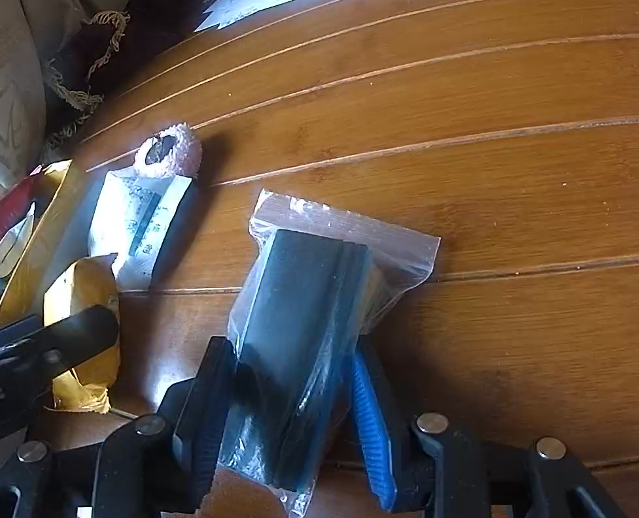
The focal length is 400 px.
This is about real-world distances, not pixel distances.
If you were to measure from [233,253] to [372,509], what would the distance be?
125mm

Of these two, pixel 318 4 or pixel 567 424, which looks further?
pixel 318 4

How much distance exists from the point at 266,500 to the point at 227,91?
0.26 meters

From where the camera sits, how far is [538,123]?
146 mm

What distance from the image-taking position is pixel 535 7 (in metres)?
0.18

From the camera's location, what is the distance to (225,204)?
0.20m

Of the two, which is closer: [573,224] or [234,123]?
[573,224]

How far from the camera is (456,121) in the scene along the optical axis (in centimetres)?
16.6

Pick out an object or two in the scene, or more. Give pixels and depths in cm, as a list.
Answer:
- wooden table (554, 194): 12.9 cm

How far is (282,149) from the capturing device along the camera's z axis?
206mm

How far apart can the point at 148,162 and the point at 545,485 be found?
0.23 metres

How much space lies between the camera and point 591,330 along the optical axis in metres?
0.10

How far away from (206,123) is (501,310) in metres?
0.23

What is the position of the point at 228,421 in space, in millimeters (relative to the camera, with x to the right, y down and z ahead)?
(-27, 50, 114)

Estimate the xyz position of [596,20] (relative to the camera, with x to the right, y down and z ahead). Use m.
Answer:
(0.162, -0.132, 0.157)

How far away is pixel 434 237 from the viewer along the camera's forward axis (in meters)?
0.14

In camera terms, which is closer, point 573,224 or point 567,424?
point 567,424

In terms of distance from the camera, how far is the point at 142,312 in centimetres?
19.0
